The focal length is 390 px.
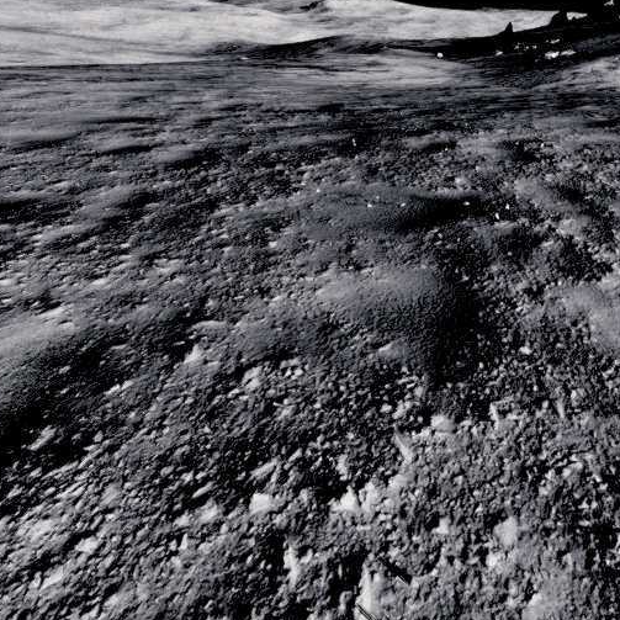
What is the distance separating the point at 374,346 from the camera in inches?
80.9

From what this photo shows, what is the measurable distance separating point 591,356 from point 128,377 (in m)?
2.29

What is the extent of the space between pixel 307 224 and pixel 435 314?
147 cm

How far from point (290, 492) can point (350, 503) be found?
217 mm

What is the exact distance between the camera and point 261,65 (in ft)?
58.5

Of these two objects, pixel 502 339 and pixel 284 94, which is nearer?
pixel 502 339

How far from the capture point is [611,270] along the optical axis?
2752 mm

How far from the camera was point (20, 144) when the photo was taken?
5.15 meters

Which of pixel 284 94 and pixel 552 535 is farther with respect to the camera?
pixel 284 94

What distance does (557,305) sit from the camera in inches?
94.5

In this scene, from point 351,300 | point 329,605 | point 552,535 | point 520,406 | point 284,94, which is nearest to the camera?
point 329,605

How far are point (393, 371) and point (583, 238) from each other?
228 cm

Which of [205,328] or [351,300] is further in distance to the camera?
[351,300]

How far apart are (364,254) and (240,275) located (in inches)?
35.6

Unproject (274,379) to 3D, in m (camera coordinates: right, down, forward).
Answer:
(-0.17, 0.33, 1.85)

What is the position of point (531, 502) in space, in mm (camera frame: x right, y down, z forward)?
(780, 680, 1385)

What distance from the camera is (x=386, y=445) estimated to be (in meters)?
1.56

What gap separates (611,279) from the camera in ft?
8.72

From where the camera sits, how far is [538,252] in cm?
296

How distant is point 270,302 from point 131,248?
1327 mm

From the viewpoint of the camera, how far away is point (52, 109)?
283 inches

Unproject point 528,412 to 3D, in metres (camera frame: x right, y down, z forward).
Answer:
(0.94, 0.45, 1.72)

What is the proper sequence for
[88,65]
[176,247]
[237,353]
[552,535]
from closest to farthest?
[552,535], [237,353], [176,247], [88,65]
